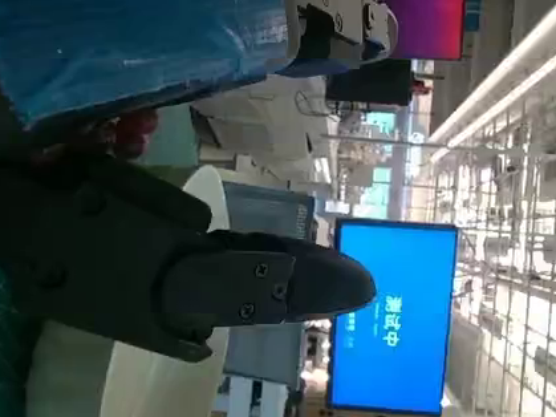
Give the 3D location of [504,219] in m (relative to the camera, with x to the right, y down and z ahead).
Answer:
(2.099, 0.104, 4.709)

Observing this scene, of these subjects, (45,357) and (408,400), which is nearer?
(45,357)

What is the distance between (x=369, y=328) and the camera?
4.761 ft

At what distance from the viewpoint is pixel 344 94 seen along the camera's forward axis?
7.603ft

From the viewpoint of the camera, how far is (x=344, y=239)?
1495mm

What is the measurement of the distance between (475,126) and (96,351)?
5.201m

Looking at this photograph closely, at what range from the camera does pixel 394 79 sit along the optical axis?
2.256m

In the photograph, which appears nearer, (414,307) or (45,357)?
(45,357)

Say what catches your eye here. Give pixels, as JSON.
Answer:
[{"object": "grapes", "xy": [130, 133]}]

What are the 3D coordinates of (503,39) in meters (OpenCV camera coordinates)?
(2.142, -1.608, 4.766)

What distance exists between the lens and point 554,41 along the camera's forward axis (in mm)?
4109

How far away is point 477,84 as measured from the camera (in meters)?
4.867

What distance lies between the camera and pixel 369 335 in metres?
1.449

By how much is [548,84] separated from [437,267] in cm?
371.5

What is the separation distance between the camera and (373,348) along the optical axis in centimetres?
144.2

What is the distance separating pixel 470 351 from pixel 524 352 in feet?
2.132

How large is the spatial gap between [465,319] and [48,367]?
4.934 metres
